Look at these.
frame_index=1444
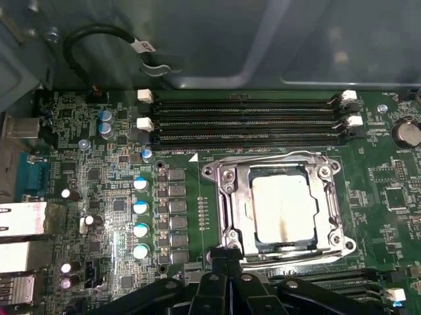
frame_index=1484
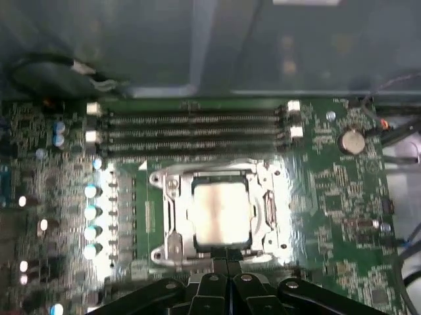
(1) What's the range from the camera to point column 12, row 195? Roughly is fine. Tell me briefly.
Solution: Close to 7 inches.
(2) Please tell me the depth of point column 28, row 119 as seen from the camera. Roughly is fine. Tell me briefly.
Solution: Estimated at 8 inches.
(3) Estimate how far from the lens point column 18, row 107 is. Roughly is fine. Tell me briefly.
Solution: Estimated at 8 inches.
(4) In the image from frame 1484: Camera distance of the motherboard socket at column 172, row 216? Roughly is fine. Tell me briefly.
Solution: Close to 7 inches.
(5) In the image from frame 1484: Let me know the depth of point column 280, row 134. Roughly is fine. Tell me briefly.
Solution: Around 8 inches.
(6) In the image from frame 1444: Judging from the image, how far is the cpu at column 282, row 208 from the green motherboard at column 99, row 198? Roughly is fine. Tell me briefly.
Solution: About 5 inches apart.
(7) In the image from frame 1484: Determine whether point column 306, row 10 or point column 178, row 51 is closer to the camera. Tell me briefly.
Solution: That would be point column 306, row 10.
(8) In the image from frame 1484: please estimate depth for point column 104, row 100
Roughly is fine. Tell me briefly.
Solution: Roughly 8 inches from the viewpoint.
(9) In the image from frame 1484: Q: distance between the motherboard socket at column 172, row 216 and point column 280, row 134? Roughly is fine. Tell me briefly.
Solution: About 4 inches.
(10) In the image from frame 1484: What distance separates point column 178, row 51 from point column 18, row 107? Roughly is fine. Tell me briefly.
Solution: Straight line: 5 inches.
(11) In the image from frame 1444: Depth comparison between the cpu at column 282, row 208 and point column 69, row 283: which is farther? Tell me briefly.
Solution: The cpu at column 282, row 208 is further.
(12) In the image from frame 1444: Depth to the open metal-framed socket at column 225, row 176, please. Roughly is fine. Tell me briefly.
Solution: The camera is 7 inches from the open metal-framed socket at column 225, row 176.
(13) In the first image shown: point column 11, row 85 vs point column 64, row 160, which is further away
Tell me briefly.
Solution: Looks like point column 64, row 160.
